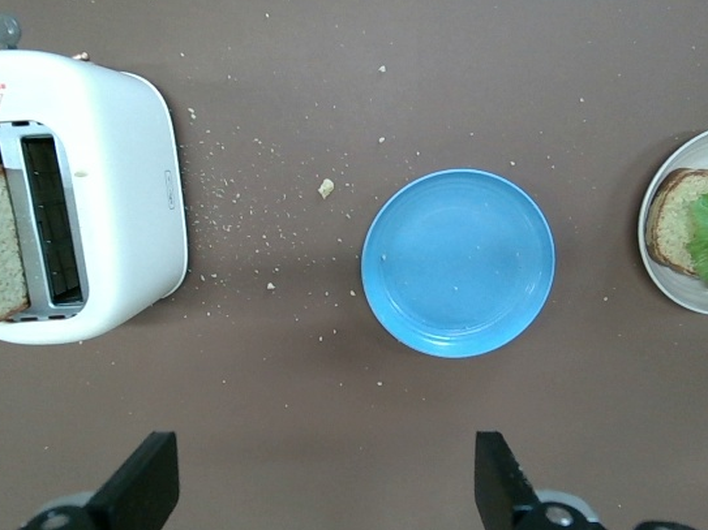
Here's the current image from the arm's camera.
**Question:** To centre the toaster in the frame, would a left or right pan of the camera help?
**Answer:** Left

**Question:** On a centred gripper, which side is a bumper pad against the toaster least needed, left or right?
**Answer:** Right

